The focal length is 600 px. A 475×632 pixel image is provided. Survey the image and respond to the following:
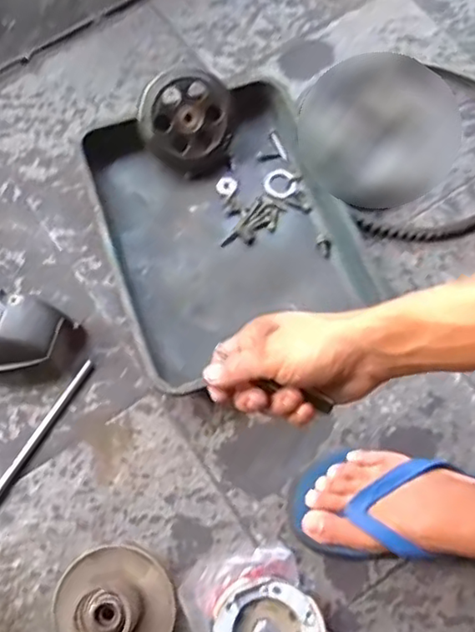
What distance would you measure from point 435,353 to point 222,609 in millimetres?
335

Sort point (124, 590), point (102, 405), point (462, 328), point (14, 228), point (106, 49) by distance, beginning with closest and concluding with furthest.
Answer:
1. point (462, 328)
2. point (124, 590)
3. point (102, 405)
4. point (14, 228)
5. point (106, 49)

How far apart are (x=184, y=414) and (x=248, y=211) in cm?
26.0

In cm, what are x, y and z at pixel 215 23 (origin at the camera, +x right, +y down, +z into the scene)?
(-3.2, -39.9, 84.2)

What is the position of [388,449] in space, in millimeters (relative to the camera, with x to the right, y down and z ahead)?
(158, 142, 638)

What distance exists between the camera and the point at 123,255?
0.709 meters

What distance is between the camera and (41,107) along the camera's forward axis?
2.586 feet

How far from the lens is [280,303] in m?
0.704

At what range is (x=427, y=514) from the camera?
0.573 meters

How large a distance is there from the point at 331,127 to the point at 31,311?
1.409 feet

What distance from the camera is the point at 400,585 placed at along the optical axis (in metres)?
0.613

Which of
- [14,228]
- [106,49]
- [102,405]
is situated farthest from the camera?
[106,49]

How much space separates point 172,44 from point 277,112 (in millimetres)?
188

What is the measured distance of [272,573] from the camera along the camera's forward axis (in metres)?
0.609

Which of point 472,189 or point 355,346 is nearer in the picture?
point 355,346

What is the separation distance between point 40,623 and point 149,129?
54.9cm

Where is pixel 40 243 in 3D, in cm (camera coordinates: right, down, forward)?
(-24.2, -8.8, 72.4)

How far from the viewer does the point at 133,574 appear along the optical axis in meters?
0.586

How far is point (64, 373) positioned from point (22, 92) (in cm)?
39.9

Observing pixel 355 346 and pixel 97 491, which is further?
pixel 97 491

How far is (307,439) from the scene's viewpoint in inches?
25.80

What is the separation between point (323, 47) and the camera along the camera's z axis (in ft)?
2.696

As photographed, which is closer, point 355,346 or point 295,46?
point 355,346
